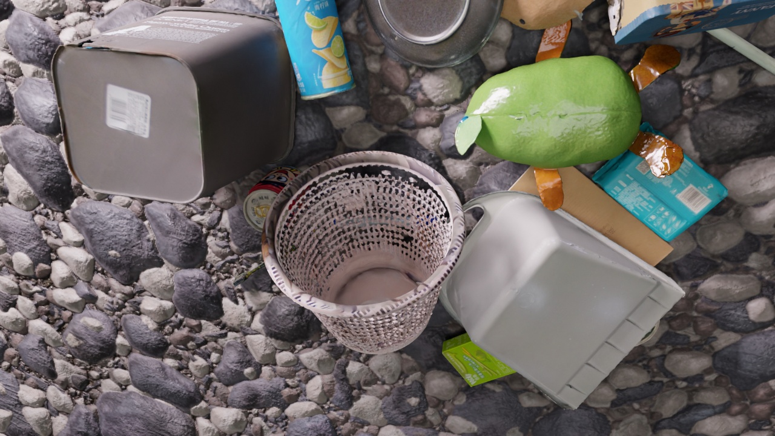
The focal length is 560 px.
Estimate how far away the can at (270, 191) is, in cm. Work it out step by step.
Endpoints: (292, 167), (252, 227)
True span ≈ 9.6 cm
Apparent span = √((292 - 252)² + (227 - 167)²) = 72 px
Depth = focal length × true span / apparent span = 560 × 9.6 / 72 = 74.7 cm
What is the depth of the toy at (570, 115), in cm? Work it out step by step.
Endpoints: (456, 147), (680, 148)
True span ≈ 25.7 cm
Apparent span = √((680 - 456)² + (148 - 147)²) = 224 px
Depth = focal length × true span / apparent span = 560 × 25.7 / 224 = 64.2 cm
